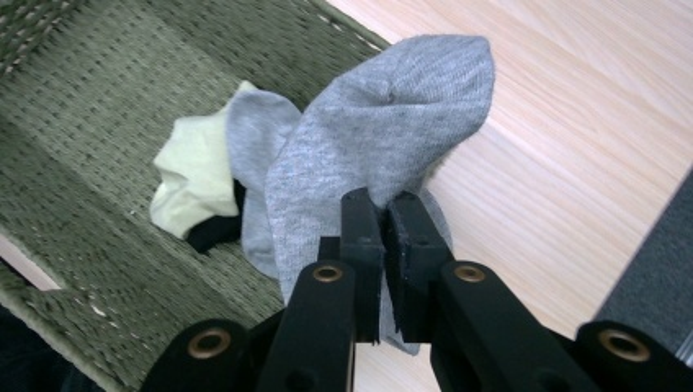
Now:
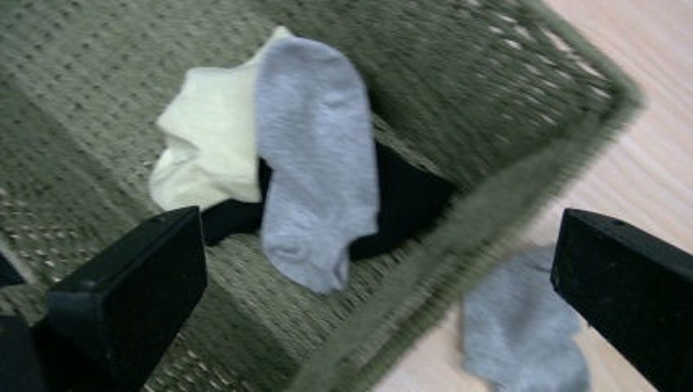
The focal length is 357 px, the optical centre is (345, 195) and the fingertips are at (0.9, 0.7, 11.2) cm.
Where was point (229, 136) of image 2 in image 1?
[210, 166]
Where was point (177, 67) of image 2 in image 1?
[166, 119]
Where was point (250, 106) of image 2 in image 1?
[224, 142]
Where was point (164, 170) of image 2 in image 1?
[161, 199]
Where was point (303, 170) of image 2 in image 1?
[267, 184]
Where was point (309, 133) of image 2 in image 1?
[269, 157]
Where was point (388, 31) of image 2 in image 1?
[326, 77]
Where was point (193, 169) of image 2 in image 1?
[184, 194]
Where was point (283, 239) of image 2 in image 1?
[259, 242]
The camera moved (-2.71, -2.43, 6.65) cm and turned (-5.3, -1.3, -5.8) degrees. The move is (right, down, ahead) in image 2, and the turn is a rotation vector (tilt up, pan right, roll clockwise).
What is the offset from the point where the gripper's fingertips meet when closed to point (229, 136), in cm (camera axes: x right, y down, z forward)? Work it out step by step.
Match in image 1: (210, 166)
Lens distortion: small
Without the rotation = (210, 166) rotated by (5.3, 1.3, 5.8) degrees = (223, 120)
Shift in y = 120 − 136 = -16 px
Pixels from centre = 120 − 195 = -75 px
Depth = (focal length × move down − pixels from centre × move ahead) ÷ shift = (357 × (-2.43) − (-75) × 6.65) ÷ (-16) = (-867.51 − (-498.75)) ÷ (-16) = -368.76 ÷ (-16) = 23.0 cm
Right of the camera = (x − centre x) × depth ÷ focal length = (229 − 345) × 23.0 ÷ 357 = -7.5 cm
Down from the camera = (y − centre y) × depth ÷ focal length = (136 − 195) × 23.0 ÷ 357 = -3.8 cm
From the fingertips = (right, down, depth) − fingertips = (-7.5, -3.8, 23.0) − (0.9, 0.7, 11.2) = (-8.4, -4.5, 11.8) cm
Between the fingers? no
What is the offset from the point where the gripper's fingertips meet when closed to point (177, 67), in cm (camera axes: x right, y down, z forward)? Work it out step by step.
Match in image 1: (166, 119)
Lens distortion: small
Without the rotation = (166, 119) rotated by (5.3, 1.3, 5.8) degrees = (182, 67)
Shift in x = 182 − 177 = 5 px, too small to triangulate
Depth by eye ≈ 26.4 cm
Right of the camera ≈ -12.6 cm
Down from the camera ≈ -9.6 cm
From the fingertips = (right, down, depth) − fingertips = (-12.6, -9.6, 26.4) − (0.9, 0.7, 11.2) = (-13.5, -10.3, 15.2) cm
Between the fingers? no
